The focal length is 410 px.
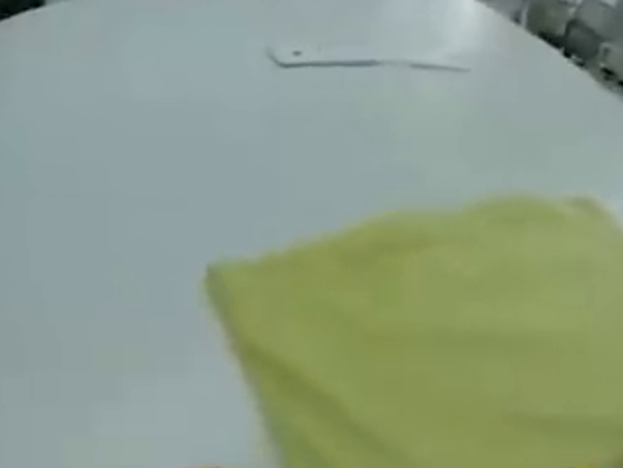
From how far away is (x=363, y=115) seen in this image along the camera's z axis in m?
0.40

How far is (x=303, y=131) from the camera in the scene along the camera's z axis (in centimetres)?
36.5

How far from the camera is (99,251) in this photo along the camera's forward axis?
0.822 ft

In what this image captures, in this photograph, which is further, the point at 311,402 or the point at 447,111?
the point at 447,111

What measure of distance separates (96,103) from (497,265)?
41.2 cm

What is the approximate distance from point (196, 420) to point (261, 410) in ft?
0.11

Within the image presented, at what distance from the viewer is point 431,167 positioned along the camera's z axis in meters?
0.35

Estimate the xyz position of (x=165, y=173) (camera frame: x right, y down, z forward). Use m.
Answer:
(-0.114, -0.049, 0.307)

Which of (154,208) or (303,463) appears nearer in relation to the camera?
(303,463)

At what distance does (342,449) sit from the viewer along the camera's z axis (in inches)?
6.87

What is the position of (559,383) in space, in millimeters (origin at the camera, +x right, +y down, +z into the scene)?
(150, 88, 205)

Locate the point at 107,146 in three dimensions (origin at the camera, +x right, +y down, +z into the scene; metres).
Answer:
(-0.182, -0.082, 0.328)

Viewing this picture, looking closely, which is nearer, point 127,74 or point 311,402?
point 311,402

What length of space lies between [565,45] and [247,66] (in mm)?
3482

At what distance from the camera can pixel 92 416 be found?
0.582 feet

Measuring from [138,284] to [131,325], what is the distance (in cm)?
2.8

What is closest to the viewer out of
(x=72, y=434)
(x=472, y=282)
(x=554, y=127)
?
(x=72, y=434)

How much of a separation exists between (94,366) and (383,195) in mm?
234

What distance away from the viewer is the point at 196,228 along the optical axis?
10.67 inches

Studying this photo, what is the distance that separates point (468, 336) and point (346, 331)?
0.244ft

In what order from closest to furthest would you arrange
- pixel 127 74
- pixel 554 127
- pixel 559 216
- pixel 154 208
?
pixel 154 208
pixel 559 216
pixel 127 74
pixel 554 127

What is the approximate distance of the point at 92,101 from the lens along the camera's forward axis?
0.38 metres

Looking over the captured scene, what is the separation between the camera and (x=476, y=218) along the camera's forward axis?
1.002 ft
